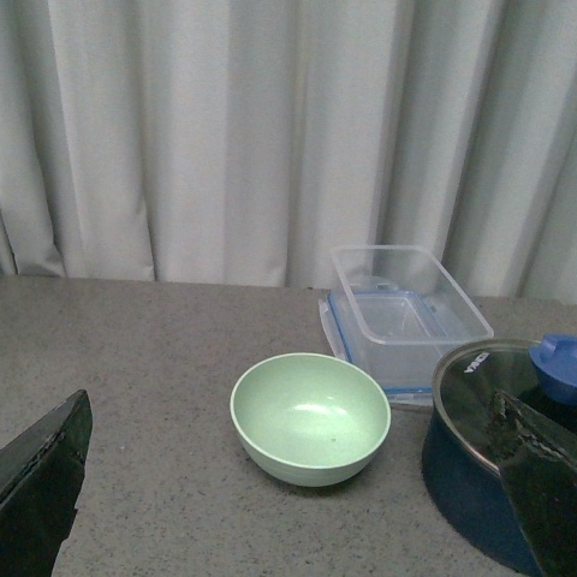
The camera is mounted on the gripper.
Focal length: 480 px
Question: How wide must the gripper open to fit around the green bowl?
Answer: 0.130 metres

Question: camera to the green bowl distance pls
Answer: 0.449 metres

